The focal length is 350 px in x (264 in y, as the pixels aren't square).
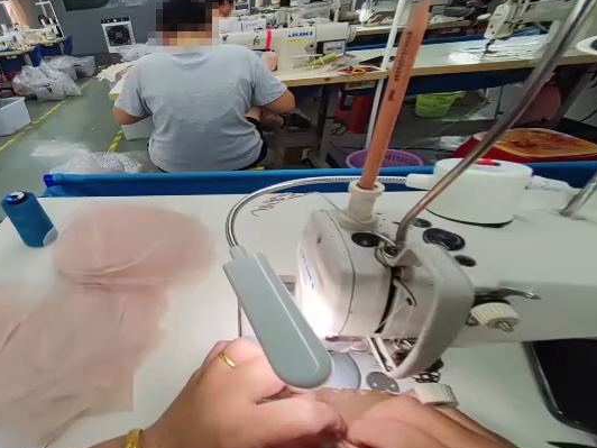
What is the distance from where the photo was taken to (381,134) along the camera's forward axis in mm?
176

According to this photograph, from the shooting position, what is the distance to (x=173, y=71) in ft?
2.71

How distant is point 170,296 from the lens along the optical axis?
0.39m

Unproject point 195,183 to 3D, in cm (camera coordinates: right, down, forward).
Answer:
(-19.4, -10.1, 66.5)

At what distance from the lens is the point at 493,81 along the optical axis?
1.95m

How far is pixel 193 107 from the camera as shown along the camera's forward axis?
89.5cm

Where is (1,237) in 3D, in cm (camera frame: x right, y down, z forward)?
(-43.7, 4.1, 43.1)

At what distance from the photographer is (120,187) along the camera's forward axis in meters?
0.63

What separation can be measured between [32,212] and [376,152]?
17.07 inches

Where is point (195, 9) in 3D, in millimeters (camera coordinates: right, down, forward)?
(-269, -830, 875)

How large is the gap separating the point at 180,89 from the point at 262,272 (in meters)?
0.87

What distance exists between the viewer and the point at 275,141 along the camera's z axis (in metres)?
1.96

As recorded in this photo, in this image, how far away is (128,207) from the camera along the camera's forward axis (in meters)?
0.44

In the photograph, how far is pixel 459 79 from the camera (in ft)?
6.25
